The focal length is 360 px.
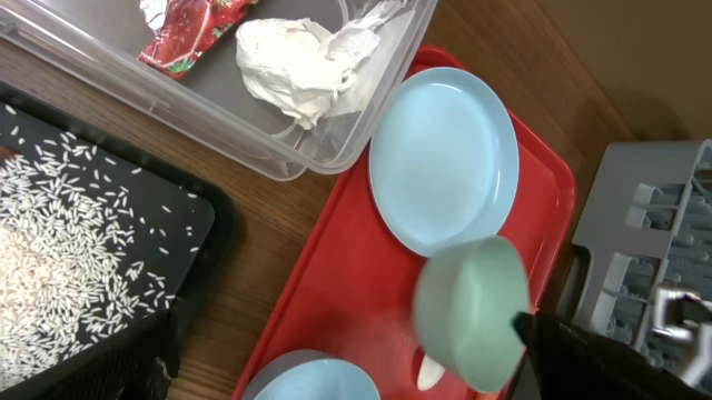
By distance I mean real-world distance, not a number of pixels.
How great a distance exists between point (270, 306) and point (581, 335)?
25.7 centimetres

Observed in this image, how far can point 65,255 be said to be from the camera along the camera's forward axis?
23.3 centimetres

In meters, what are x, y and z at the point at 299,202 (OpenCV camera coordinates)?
(-0.048, 0.001, 0.304)

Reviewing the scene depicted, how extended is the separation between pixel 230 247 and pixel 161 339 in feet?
0.654

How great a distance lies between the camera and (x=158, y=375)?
0.086m

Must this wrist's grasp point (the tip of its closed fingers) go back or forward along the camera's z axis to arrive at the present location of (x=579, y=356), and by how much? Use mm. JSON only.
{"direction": "back", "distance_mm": 21}

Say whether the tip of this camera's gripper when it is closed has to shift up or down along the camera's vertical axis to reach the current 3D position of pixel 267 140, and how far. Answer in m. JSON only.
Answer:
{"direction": "up", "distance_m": 0.066}

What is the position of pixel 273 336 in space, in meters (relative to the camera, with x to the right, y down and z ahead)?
(-0.069, 0.111, 0.297)

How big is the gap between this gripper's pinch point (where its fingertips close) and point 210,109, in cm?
13.0

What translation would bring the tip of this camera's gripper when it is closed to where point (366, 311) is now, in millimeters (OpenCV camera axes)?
(10, 69, 241)

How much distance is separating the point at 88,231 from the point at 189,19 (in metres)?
0.159

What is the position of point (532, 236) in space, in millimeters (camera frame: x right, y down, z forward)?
(212, 42, 434)

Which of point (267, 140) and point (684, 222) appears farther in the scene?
point (684, 222)

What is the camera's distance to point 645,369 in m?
0.063

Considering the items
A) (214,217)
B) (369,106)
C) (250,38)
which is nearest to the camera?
(369,106)

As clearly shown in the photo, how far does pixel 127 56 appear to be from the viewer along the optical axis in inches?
7.06

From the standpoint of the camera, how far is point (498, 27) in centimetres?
39.8

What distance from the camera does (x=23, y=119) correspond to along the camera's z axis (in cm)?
22.1

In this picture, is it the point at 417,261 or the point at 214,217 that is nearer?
the point at 214,217

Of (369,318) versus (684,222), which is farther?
(684,222)

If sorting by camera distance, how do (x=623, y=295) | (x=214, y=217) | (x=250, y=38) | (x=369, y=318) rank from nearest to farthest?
(x=250, y=38)
(x=214, y=217)
(x=369, y=318)
(x=623, y=295)

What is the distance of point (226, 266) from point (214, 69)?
14.8cm

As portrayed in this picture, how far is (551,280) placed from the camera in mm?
457

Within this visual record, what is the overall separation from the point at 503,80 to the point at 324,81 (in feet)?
0.829

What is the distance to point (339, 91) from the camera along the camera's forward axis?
0.250 metres

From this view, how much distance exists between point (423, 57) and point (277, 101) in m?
0.156

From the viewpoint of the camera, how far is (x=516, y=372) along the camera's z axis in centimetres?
44.2
